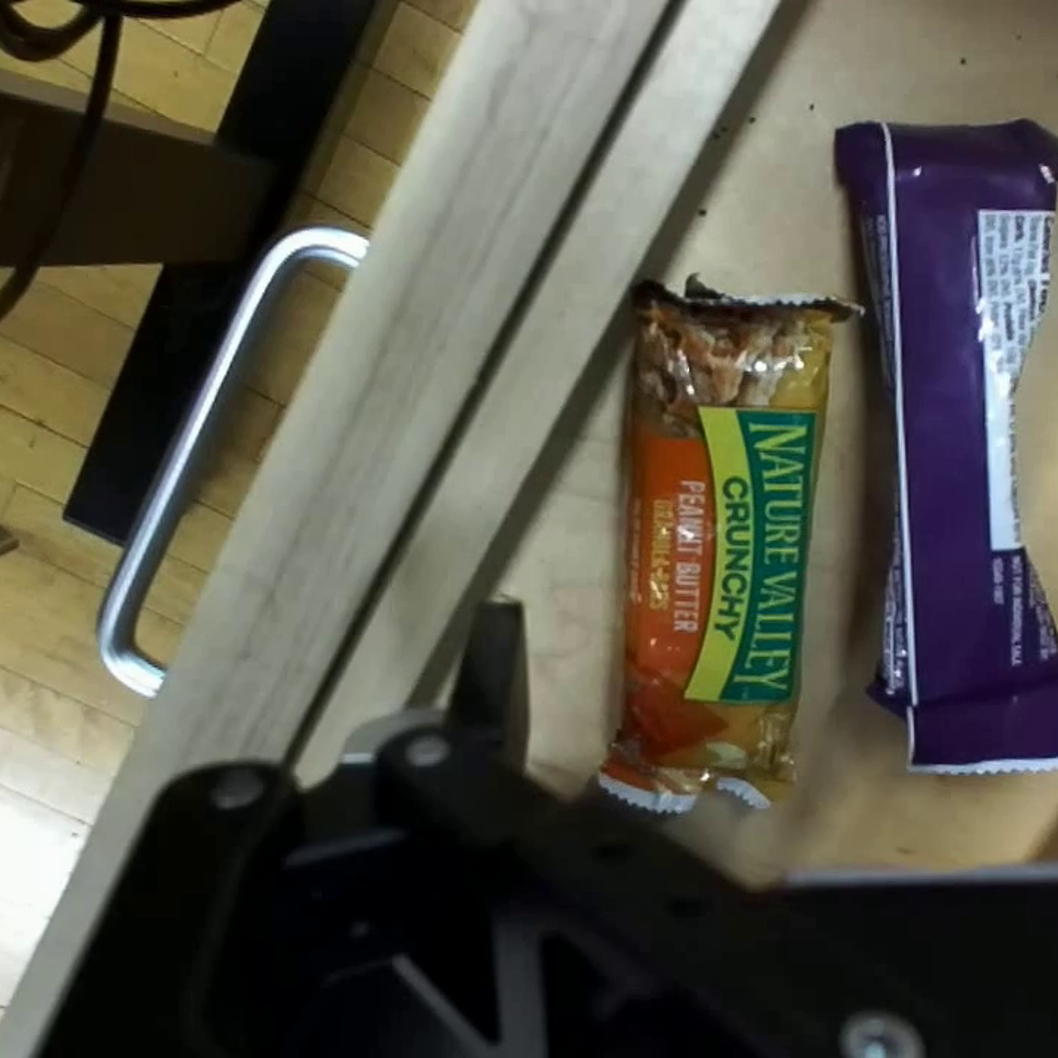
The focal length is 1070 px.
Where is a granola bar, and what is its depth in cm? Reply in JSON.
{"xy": [722, 542], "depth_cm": 23.3}
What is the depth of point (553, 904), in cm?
8.8
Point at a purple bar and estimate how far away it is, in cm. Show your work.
Position in the image: (970, 441)
Endpoints: (951, 125), (971, 773)
Size in the image = sqrt((971 - 951)^2 + (773 - 125)^2) = 648 px
True size ≈ 14.4 cm
Depth = focal length * true size / size in the image = 1070 * 14.4 / 648 = 23.8 cm
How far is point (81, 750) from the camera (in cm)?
103.7
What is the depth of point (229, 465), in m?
0.97
